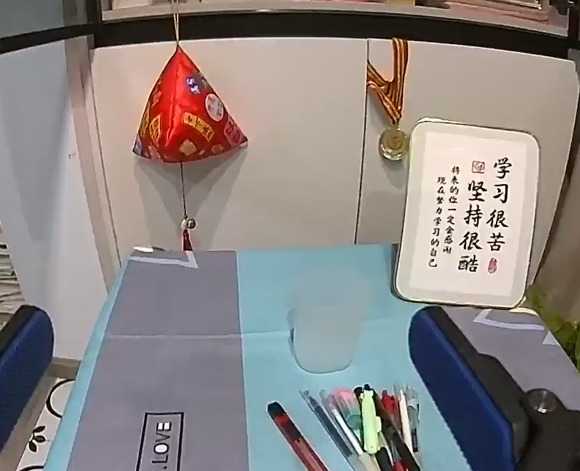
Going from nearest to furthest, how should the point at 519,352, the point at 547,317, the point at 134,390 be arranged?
the point at 134,390, the point at 519,352, the point at 547,317

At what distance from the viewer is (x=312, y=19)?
2.302ft

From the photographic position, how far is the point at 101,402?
38.8cm

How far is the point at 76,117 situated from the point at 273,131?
372mm

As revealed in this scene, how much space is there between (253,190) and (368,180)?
9.16 inches

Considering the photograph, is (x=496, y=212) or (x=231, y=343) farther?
(x=496, y=212)

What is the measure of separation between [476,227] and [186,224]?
0.476 meters

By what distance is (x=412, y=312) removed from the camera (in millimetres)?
541

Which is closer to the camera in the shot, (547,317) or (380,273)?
(380,273)

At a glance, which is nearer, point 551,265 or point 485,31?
point 485,31

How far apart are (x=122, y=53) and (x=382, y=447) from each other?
2.396 ft

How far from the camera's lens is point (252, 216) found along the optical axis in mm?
869

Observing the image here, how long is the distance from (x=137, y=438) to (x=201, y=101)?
50.9 cm

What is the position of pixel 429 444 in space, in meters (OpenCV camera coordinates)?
(0.140, 0.205, 0.366)

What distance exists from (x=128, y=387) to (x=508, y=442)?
420 mm

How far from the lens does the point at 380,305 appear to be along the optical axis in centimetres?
55.5

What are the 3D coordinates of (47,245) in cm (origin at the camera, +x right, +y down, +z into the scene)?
(-50.8, 3.2, 79.7)

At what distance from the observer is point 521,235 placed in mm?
522

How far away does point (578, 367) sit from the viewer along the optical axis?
0.537 metres

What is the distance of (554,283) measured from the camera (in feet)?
3.445

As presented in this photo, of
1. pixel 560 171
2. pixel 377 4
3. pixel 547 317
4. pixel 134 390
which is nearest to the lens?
pixel 134 390

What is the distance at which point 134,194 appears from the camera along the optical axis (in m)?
0.822

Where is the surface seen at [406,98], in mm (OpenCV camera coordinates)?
(229, -256, 770)
